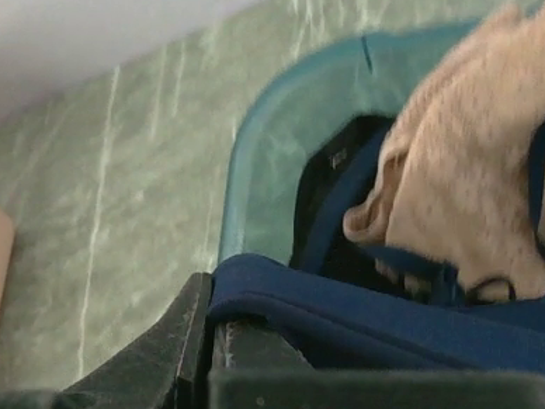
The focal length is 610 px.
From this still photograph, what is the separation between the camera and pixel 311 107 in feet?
1.153

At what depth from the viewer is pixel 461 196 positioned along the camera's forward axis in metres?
0.291

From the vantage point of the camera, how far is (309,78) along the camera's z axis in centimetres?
35.1

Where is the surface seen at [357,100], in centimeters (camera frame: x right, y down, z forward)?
(4.8, -5.9, 35.1)

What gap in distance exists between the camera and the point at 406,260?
29.0 centimetres

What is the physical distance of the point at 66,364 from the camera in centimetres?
41.9

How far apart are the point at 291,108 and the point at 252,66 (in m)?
0.135

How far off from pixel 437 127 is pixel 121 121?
288mm

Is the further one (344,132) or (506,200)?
(344,132)

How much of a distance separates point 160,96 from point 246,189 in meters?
0.193

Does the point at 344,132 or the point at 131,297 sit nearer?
the point at 344,132

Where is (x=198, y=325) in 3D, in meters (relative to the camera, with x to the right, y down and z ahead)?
(-0.013, 0.021, 0.106)

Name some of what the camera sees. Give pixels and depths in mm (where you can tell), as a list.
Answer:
- basin (271, 146): 345 mm
- navy bra (510, 357)

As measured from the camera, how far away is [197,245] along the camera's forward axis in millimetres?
425

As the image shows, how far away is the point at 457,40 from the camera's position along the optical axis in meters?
0.328

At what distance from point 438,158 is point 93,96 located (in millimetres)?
331

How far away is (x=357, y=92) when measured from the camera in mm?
351

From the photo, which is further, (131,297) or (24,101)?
(24,101)
